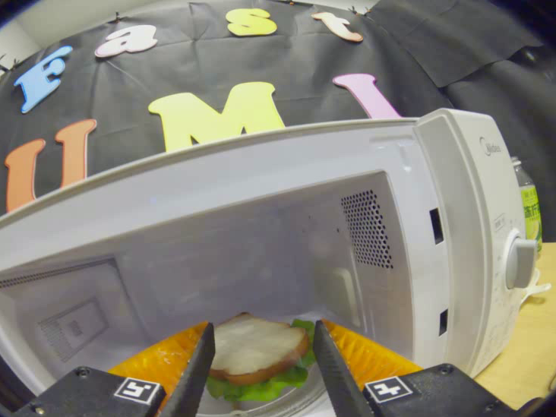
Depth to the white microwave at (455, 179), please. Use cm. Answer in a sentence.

The white microwave at (455, 179) sits 12.2 cm from the camera.

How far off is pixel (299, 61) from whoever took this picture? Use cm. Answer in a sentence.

Pixel (299, 61) sits 66.5 cm from the camera.

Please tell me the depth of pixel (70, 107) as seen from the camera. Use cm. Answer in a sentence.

Pixel (70, 107) appears at a camera distance of 42.9 cm.

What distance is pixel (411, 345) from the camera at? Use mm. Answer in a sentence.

The distance from the camera to pixel (411, 345) is 133 mm.

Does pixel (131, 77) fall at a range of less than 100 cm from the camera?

Yes.

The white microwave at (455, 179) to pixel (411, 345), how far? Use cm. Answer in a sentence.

Going straight from the white microwave at (455, 179) to pixel (411, 345) covers 13.4 cm.

